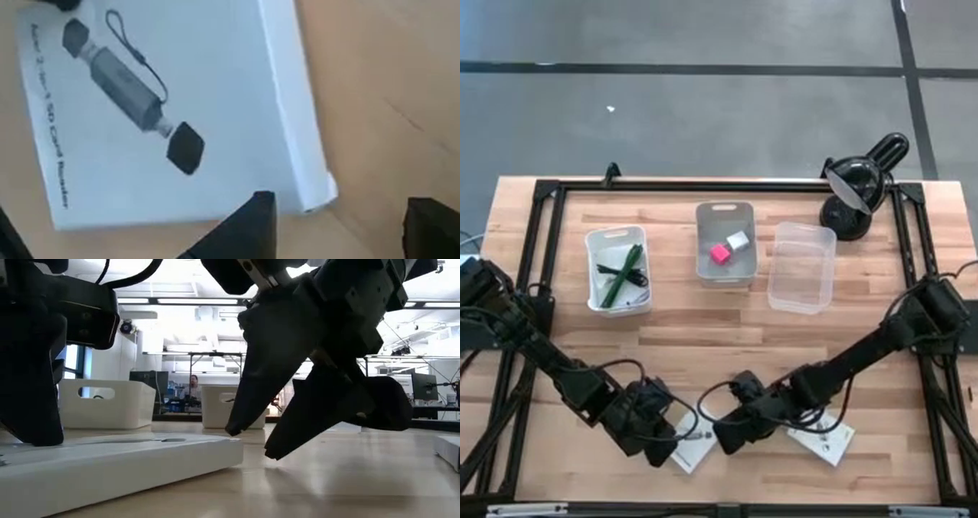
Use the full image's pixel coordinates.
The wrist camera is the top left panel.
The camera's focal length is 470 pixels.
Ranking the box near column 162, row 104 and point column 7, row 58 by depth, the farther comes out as point column 7, row 58.
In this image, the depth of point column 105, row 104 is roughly 6 in.
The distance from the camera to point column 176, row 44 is 5 in.
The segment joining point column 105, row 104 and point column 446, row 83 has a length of 4 in.
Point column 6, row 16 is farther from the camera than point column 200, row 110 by 4 in.
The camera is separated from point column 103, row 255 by 8 in.
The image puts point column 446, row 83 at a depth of 4 in.
